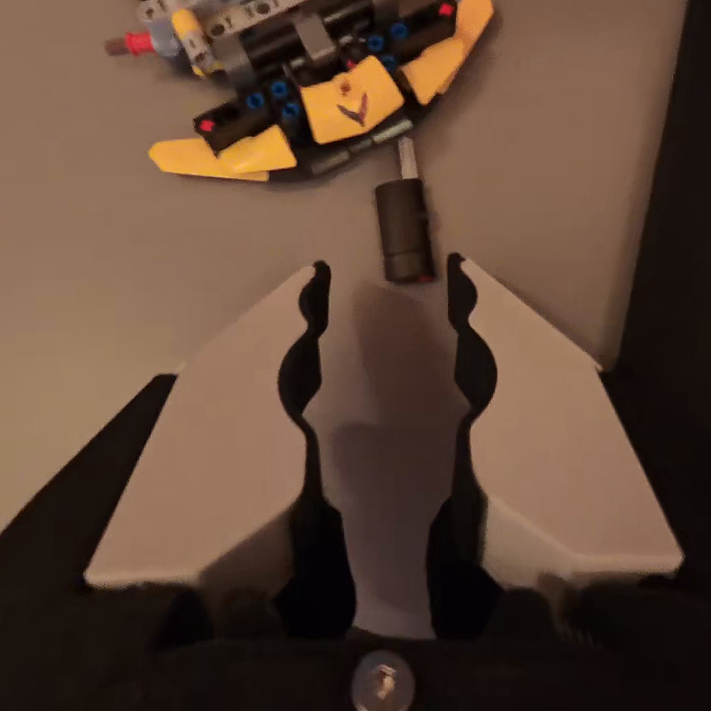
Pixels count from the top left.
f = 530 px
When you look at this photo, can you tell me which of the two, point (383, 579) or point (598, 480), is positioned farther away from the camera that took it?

Point (383, 579).

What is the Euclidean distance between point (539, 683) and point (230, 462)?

About 0.048 metres.

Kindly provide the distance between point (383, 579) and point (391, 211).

About 0.108 metres.

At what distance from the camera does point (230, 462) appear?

About 0.080 metres.

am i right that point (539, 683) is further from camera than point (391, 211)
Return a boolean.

False

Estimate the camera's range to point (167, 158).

About 0.173 metres.

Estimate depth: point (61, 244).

About 0.182 metres.

